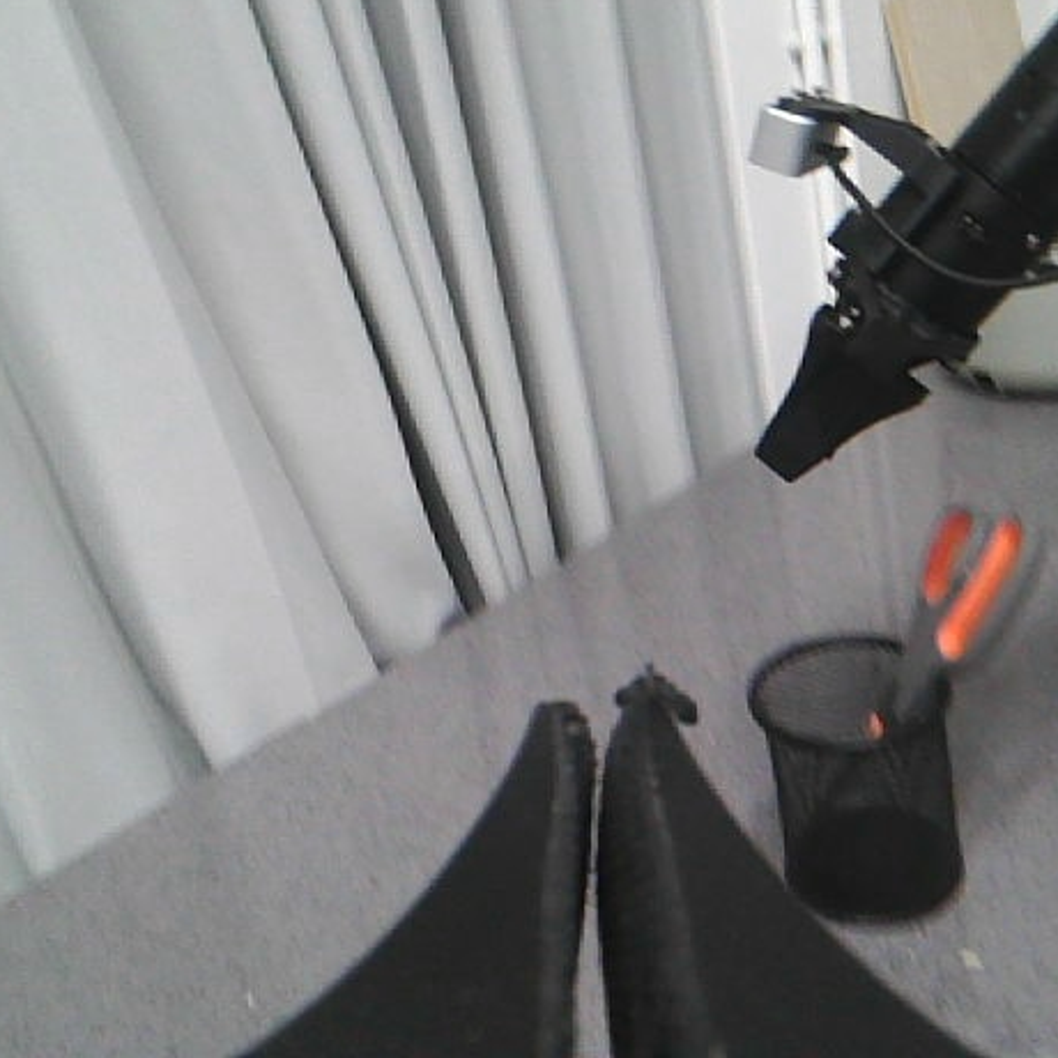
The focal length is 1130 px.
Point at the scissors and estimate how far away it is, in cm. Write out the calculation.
Position in the image: (978, 569)
Endpoints: (926, 716), (996, 514)
Size in the image = sqrt((996 - 926)**2 + (716 - 514)**2) = 214 px
Real size ~ 9.9 cm
Distance from the camera = focal length * real size / size in the image = 1130 * 9.9 / 214 = 52.3 cm
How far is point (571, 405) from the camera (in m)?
0.938
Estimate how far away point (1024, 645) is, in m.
0.692
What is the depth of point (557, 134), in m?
0.916
